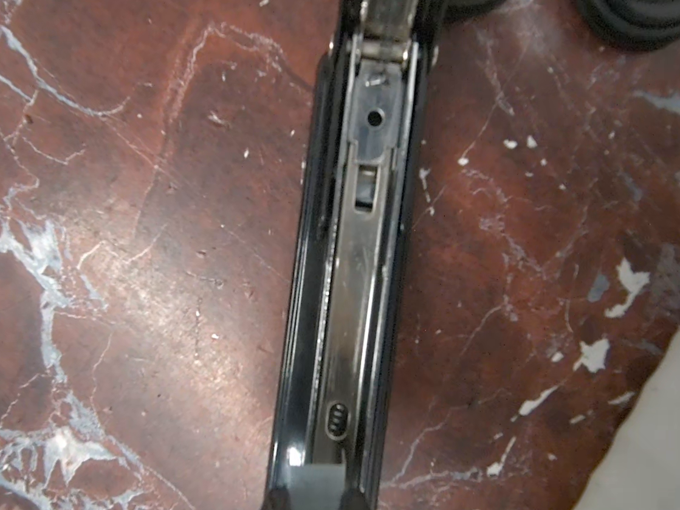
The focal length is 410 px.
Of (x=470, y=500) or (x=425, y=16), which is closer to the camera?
(x=425, y=16)

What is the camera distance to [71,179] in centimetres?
12.6

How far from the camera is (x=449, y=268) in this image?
132 mm

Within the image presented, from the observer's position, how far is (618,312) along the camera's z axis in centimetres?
13.5

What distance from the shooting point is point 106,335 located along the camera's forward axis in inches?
5.12

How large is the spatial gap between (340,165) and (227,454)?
97mm

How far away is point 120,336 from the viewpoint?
130 millimetres

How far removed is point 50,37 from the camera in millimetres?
123

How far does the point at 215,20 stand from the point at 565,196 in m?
0.117

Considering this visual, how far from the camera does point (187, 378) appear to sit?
5.19 inches

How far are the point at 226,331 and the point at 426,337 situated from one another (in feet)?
0.212

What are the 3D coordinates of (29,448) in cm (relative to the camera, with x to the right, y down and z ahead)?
(-10.8, 6.3, 13.2)

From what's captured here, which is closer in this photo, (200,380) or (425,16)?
(425,16)

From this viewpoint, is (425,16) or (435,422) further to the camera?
(435,422)

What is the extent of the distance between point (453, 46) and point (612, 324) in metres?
0.094

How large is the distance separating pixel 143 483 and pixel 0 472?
5.1cm

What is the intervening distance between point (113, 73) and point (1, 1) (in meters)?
0.040

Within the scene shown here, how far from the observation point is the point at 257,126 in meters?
0.127

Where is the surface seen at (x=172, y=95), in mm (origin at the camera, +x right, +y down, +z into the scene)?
(-52, -46, 125)

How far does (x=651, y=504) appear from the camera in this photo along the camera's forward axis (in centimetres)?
10.8

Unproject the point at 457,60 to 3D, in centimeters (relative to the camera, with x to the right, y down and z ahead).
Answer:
(3.4, -5.4, 12.7)
